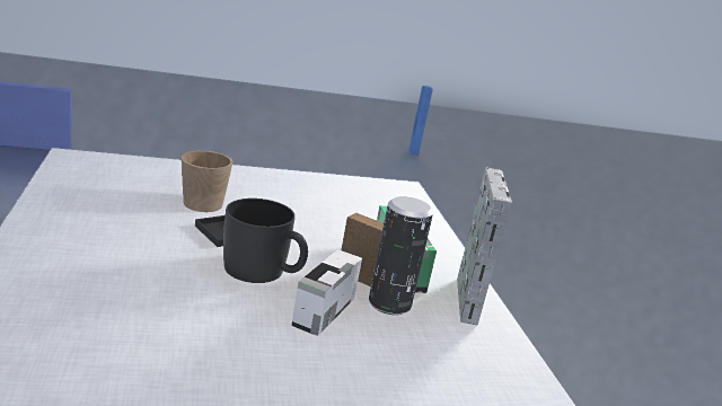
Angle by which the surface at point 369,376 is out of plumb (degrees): 90
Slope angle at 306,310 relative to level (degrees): 90
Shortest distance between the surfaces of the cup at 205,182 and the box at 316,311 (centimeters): 24
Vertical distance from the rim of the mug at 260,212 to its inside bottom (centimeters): 7
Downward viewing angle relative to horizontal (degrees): 22
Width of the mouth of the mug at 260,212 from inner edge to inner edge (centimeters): 8
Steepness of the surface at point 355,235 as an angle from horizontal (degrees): 90
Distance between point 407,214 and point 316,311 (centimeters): 15
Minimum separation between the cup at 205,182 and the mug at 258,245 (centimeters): 12
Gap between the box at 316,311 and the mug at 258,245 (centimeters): 3
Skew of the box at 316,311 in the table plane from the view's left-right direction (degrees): 67
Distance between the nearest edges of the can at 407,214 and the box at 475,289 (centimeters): 6
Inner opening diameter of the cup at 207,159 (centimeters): 7
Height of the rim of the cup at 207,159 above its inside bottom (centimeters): 6
